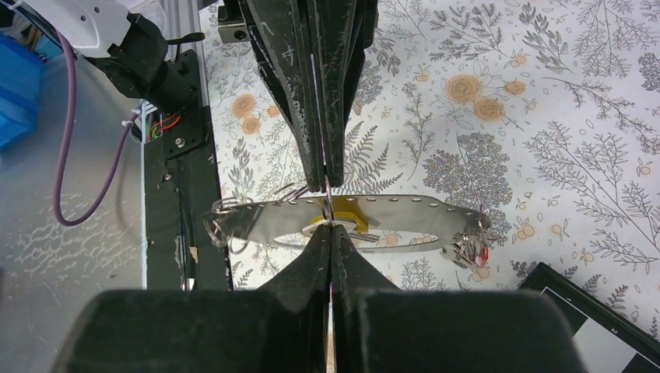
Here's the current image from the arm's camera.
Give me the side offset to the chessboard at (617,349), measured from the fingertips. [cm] Right 22.1 centimetres.
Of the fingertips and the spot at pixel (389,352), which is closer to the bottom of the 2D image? The spot at pixel (389,352).
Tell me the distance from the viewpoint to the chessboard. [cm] 25.8 centimetres.
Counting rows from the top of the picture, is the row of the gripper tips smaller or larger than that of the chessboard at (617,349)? Smaller.
